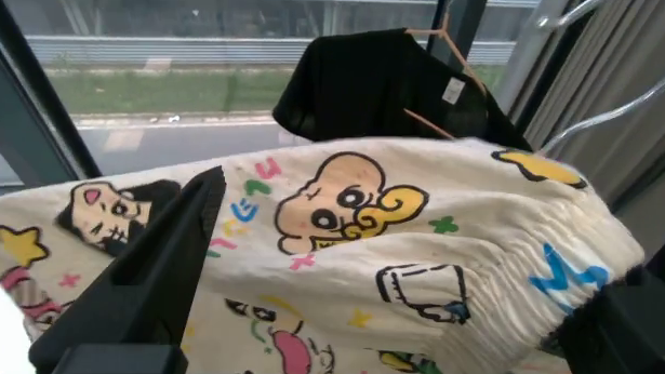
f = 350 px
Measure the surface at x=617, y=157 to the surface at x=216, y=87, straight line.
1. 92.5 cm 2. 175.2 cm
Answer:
2
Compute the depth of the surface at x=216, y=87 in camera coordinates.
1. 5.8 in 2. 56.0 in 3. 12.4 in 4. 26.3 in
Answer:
2
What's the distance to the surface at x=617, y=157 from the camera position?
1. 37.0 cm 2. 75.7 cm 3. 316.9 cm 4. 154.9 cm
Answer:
4
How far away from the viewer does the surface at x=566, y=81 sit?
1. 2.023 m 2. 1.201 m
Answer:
2
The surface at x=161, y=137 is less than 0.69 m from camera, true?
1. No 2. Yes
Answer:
1
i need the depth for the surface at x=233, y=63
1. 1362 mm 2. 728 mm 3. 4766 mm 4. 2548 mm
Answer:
1
